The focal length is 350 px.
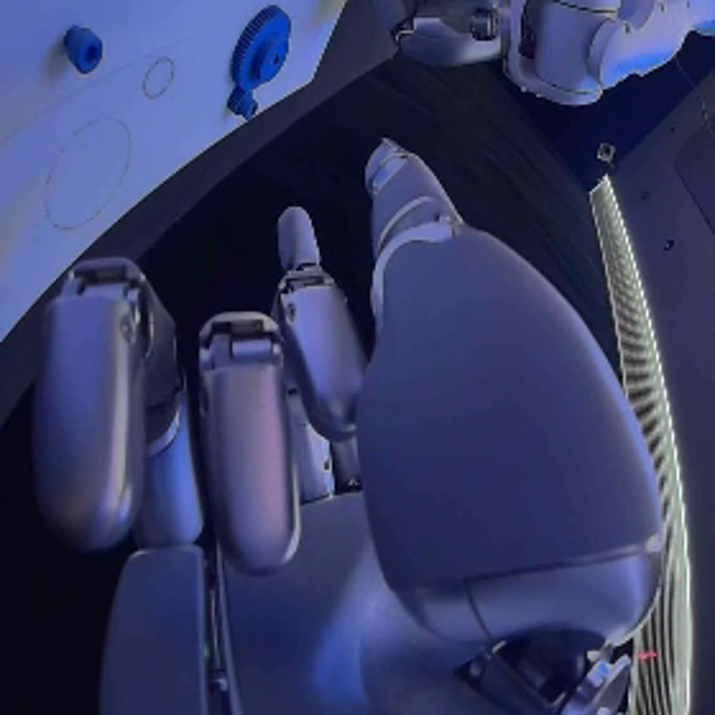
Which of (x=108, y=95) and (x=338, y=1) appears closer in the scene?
(x=108, y=95)

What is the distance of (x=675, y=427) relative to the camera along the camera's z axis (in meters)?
1.49

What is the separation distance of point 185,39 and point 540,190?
2.30 metres

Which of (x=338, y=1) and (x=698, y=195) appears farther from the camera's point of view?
(x=698, y=195)

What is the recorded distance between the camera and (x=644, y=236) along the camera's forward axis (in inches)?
78.89

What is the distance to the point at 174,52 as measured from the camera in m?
0.16

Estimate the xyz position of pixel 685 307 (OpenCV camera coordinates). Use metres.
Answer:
(2.134, -0.169, 1.595)

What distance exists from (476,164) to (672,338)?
163.3cm

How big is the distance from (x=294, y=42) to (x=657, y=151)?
3322 mm

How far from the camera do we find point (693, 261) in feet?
5.18

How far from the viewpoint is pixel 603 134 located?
227.0 centimetres

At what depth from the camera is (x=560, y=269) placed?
5.788 feet

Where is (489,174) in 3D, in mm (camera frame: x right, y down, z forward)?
(666, -735, 1551)

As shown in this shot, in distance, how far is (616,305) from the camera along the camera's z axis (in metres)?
2.14

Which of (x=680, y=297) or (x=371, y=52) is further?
(x=680, y=297)

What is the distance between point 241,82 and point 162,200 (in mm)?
111

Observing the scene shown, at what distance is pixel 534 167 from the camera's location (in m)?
1.98

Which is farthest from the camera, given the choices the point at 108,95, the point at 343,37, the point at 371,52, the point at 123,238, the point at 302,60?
the point at 371,52

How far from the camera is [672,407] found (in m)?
1.54

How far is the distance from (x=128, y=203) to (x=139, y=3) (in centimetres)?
12.8

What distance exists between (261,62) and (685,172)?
311.5 cm

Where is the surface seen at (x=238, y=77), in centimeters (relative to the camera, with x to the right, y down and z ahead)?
(-9.6, -16.7, 21.9)

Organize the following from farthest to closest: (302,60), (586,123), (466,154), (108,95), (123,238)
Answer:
(586,123), (466,154), (302,60), (123,238), (108,95)
